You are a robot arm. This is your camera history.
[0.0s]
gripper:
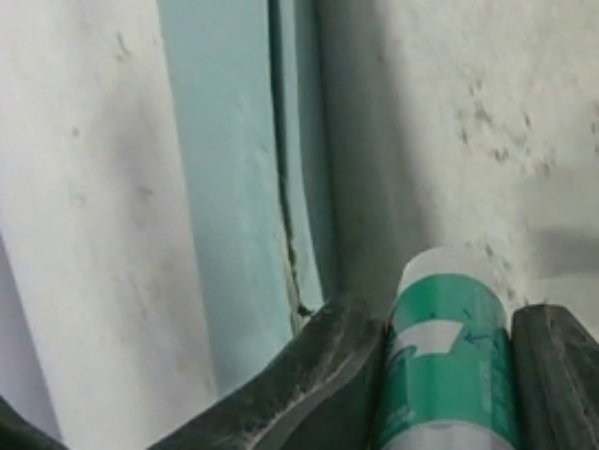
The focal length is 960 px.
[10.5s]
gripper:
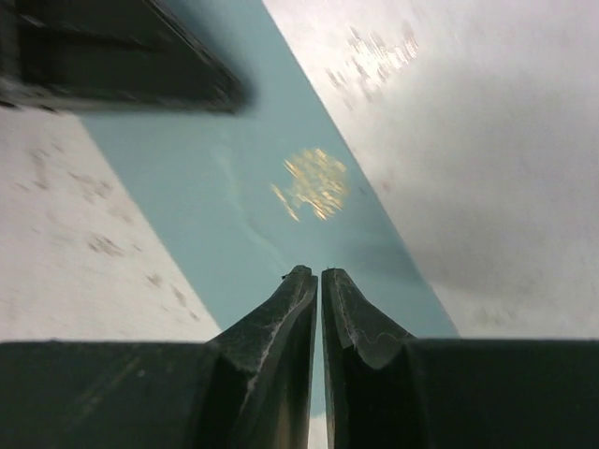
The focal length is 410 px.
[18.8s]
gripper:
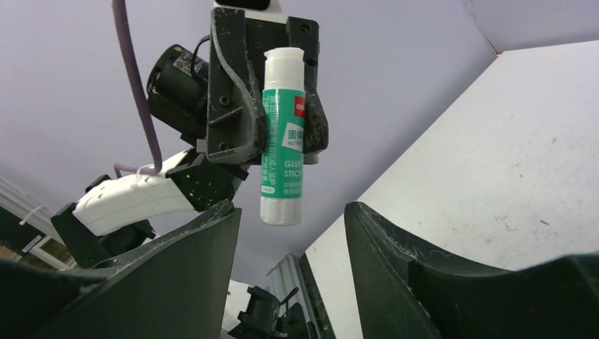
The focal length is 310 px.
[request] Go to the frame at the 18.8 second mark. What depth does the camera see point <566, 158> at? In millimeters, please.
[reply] Close to 436 mm.
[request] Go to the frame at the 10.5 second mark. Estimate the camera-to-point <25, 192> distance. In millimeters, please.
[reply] Somewhere near 236 mm.
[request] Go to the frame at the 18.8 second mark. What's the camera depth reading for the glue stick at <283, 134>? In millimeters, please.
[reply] It's about 135 mm away.
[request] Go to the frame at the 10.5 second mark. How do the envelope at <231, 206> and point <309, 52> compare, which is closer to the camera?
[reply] Point <309, 52> is closer.
